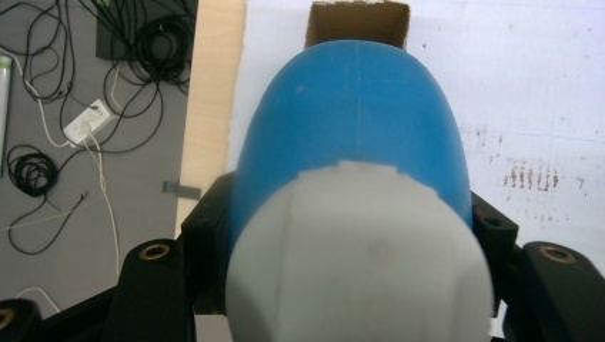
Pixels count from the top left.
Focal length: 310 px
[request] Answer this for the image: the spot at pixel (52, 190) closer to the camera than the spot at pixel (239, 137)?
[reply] no
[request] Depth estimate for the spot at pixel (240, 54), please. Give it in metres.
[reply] 0.50m
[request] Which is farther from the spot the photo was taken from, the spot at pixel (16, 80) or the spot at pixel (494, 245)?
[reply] the spot at pixel (16, 80)
